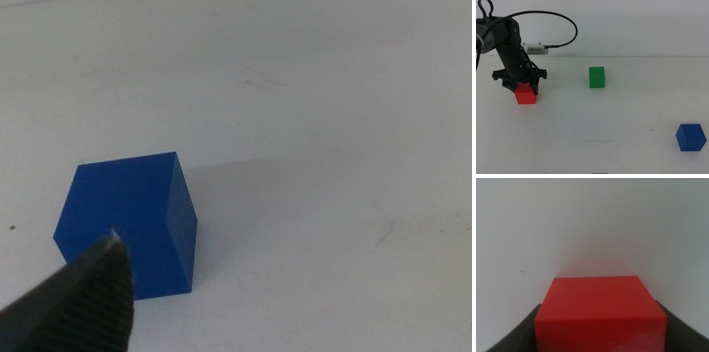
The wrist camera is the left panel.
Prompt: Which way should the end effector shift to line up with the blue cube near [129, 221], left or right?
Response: My answer: left.

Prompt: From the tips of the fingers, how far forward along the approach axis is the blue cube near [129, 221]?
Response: Something like 4.7 inches.

